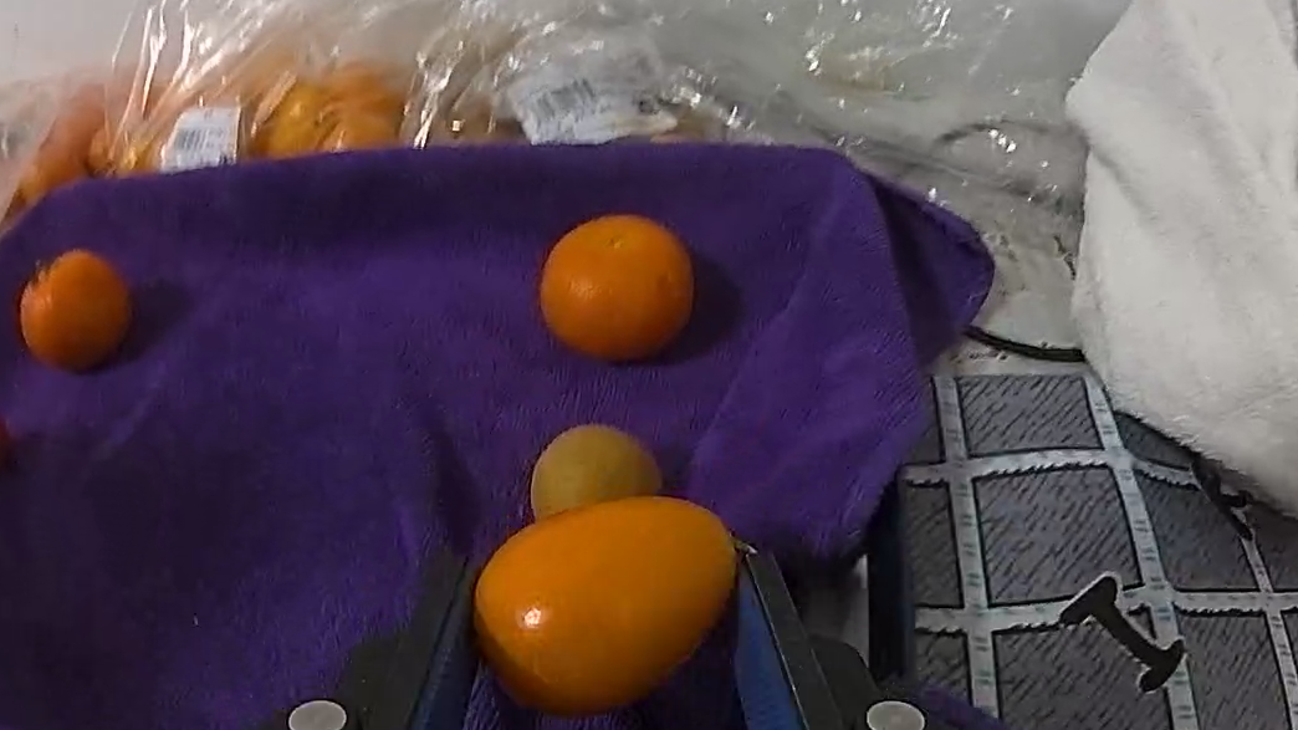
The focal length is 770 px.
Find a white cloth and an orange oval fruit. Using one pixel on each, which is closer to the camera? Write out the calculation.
White cloth: at (1250, 294), depth ≈ 12.8 cm
Orange oval fruit: at (593, 602), depth ≈ 10.1 cm
Comparison: 10.1 < 12.8
Answer: orange oval fruit
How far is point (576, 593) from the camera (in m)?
0.101
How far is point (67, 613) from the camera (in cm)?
15.7
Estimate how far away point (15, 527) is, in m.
0.177
